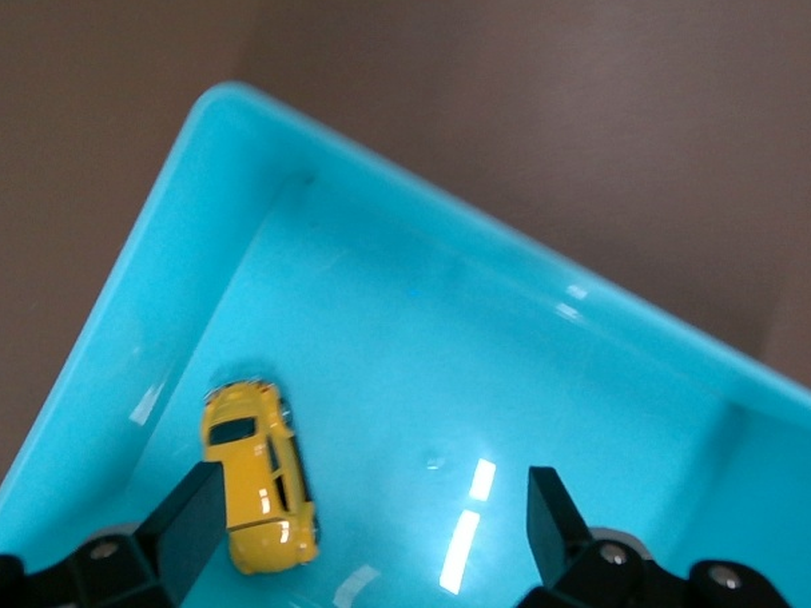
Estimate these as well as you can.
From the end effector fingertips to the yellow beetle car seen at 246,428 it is 13.2 centimeters.
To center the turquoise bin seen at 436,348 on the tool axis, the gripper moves 2.4 centimeters right and 1.0 centimeters up.
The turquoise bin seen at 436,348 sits 29.8 centimeters from the camera.
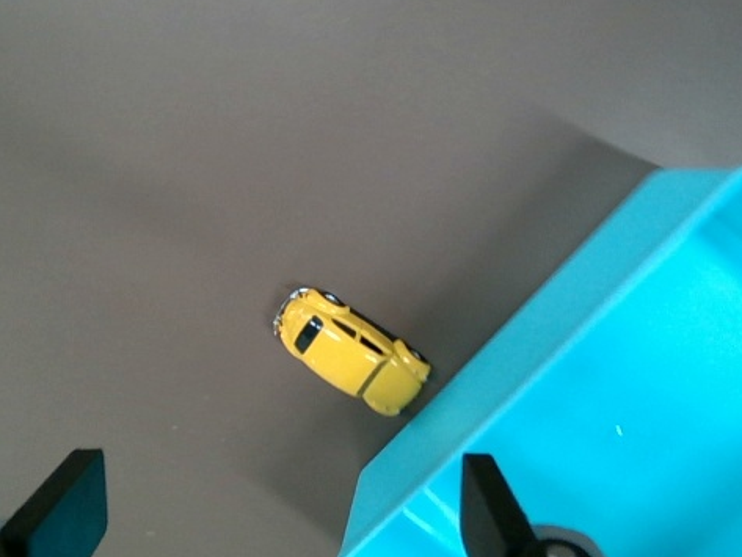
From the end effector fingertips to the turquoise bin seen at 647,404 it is 34.3 centimeters.
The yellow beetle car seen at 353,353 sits 39.2 centimeters from the camera.
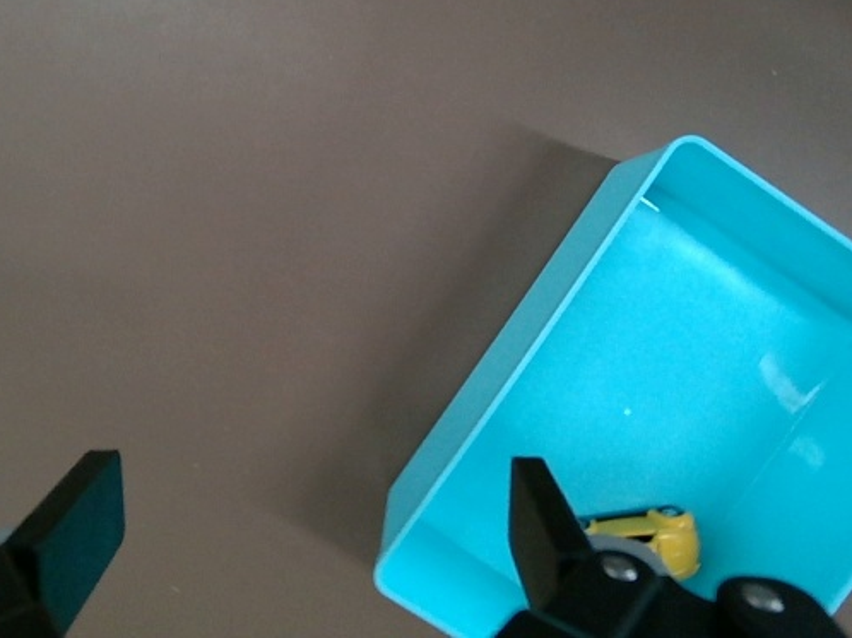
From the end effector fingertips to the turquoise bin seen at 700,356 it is 40.8 centimeters.
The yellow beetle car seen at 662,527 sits 46.0 centimeters from the camera.
